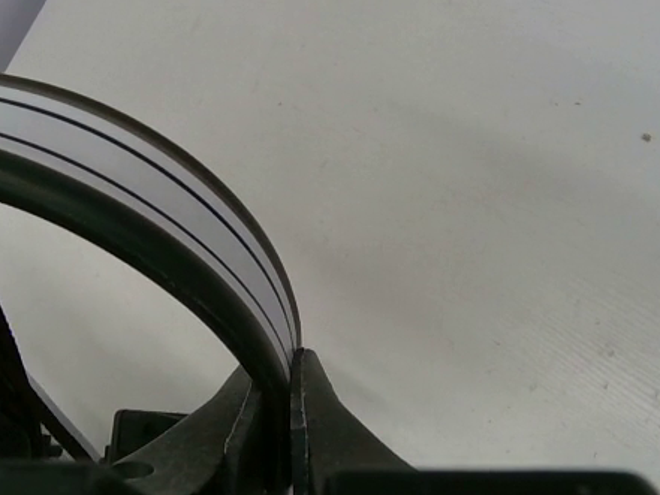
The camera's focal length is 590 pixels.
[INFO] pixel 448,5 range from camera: 52.7cm
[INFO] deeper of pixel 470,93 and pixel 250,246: pixel 470,93
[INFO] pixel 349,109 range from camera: 53.9cm
